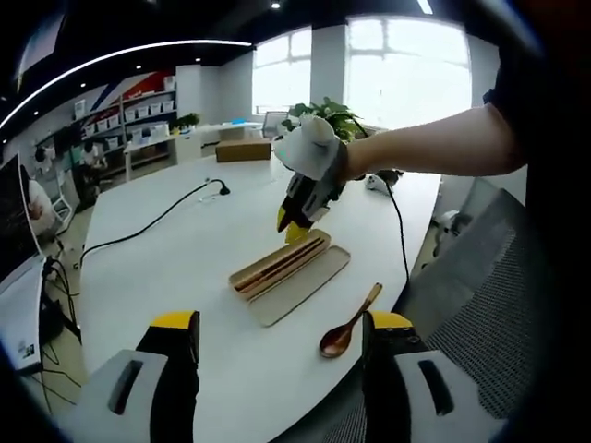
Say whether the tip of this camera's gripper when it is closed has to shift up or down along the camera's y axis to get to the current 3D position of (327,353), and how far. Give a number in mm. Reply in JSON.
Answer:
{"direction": "down", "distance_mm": 125}

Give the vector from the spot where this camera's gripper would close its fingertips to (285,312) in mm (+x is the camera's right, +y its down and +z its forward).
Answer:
(0, 93, 169)

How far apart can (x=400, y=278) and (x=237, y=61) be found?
560.5 centimetres

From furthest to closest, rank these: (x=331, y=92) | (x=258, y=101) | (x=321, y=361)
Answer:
(x=258, y=101), (x=331, y=92), (x=321, y=361)

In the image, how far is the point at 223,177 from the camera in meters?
0.78

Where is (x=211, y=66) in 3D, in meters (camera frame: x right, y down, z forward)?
(-2.174, -4.445, 3.918)

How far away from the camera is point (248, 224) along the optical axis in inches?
19.64

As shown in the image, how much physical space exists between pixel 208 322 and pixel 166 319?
0.22 metres

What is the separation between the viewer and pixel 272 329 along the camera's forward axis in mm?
267

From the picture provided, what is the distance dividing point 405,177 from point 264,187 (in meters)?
0.80

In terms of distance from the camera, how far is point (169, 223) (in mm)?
487

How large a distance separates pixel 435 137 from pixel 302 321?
1.078ft

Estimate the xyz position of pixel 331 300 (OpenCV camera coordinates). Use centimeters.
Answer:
(7.7, 13.3, 31.5)

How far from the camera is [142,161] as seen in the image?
3646mm

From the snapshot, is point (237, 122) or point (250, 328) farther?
point (237, 122)

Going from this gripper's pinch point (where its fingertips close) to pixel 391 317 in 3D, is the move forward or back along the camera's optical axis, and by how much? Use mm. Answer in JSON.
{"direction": "back", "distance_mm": 34}

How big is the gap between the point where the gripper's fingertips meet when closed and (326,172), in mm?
169

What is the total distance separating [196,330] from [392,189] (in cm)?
86.2

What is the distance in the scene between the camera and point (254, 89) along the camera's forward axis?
368.4 cm

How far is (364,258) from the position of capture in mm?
403

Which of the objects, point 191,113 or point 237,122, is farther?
point 237,122

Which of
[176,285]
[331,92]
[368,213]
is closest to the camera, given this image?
[176,285]

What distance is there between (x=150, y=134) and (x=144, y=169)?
109.9cm

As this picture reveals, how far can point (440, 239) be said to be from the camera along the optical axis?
43.71 inches

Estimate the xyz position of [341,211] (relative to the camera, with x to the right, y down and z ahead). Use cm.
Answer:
(16.1, -3.4, 57.4)

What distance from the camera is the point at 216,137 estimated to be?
4.18 metres

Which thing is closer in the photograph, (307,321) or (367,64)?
(307,321)
